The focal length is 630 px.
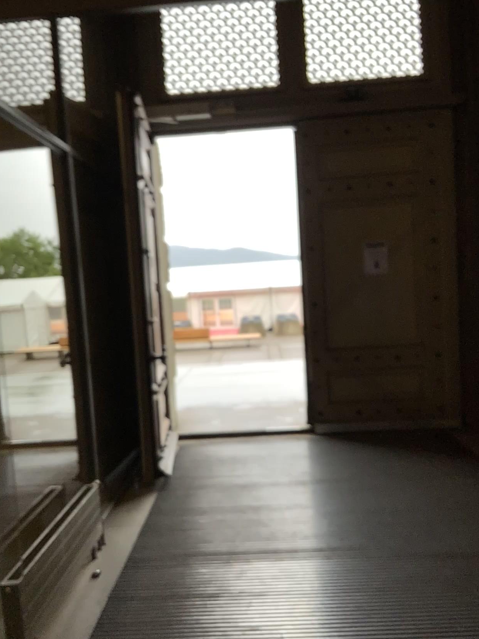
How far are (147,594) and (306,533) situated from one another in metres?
1.03

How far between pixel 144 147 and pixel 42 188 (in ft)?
2.65

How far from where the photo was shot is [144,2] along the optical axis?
6.12ft

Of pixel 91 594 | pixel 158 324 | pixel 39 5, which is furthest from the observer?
pixel 158 324

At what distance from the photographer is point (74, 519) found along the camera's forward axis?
3.04 m

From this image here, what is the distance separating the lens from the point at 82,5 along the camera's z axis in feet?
6.06

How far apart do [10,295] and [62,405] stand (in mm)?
886

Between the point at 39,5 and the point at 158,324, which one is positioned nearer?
the point at 39,5

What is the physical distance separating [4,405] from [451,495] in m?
3.18

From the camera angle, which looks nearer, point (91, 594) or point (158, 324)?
point (91, 594)

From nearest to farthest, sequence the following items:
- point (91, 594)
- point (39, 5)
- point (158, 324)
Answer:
point (39, 5)
point (91, 594)
point (158, 324)

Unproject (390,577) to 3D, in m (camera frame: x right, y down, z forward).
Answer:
(0.73, 1.25, 3.01)

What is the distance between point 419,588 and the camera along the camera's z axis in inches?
114

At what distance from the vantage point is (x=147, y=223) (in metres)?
4.49

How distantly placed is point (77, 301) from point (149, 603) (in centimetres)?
219

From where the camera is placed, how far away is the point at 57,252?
4.61m

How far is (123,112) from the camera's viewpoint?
14.5ft

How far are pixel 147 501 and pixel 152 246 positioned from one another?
5.91 feet

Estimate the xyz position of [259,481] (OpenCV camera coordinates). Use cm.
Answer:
(15, 117, 449)

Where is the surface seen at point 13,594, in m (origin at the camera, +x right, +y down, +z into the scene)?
(-0.85, 1.03, 2.31)

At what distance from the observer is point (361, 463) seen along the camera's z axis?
482 centimetres

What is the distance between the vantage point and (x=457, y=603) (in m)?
2.75
